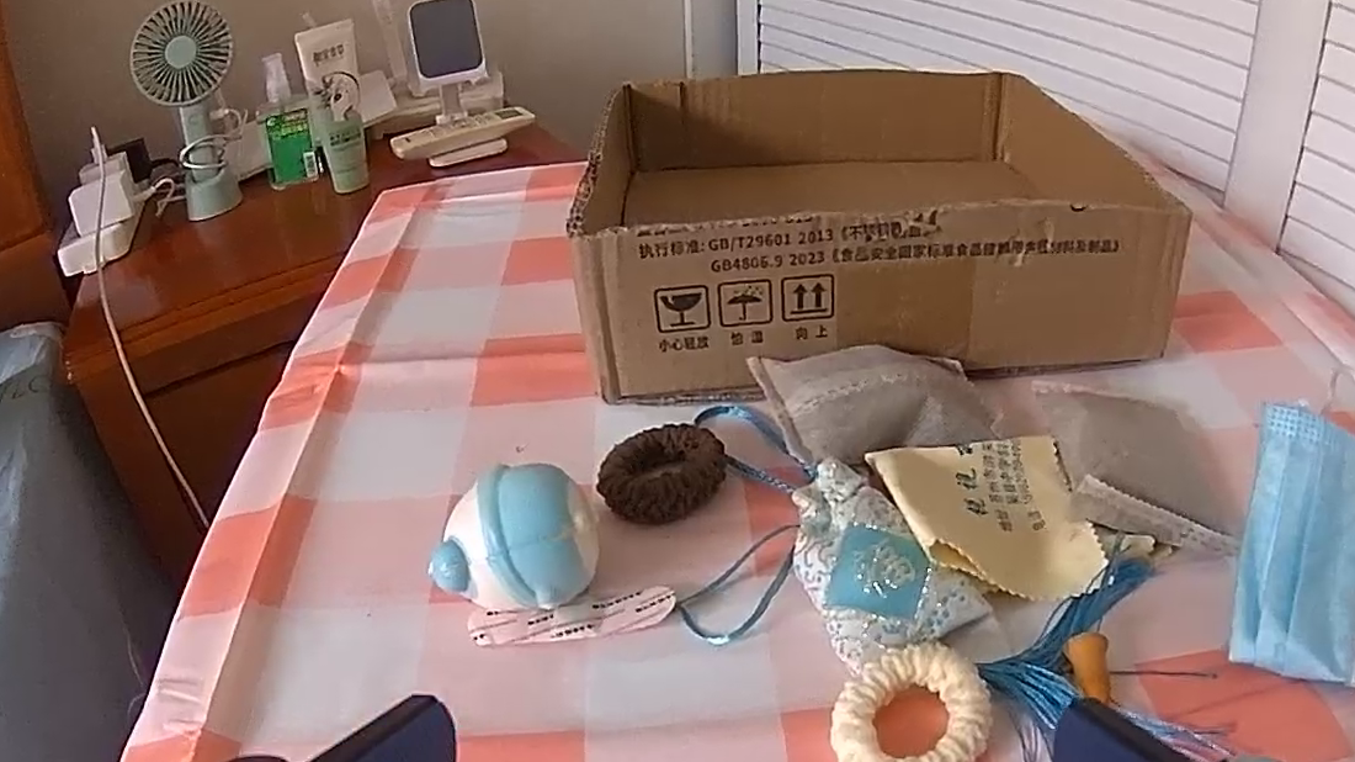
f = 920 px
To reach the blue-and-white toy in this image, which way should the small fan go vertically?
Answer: Down.
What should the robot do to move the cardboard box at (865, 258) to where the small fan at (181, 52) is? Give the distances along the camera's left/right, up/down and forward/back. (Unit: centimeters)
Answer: Left by 56.7 centimetres; up by 31.1 centimetres; forward by 30.9 centimetres.
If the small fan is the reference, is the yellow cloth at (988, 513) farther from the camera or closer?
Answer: Closer.
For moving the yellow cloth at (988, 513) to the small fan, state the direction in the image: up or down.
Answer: Up.
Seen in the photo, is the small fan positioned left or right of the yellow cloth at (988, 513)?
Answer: Left.
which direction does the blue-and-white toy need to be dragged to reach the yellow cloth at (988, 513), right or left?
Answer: Right.
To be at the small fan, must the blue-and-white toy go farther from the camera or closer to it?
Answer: Farther.
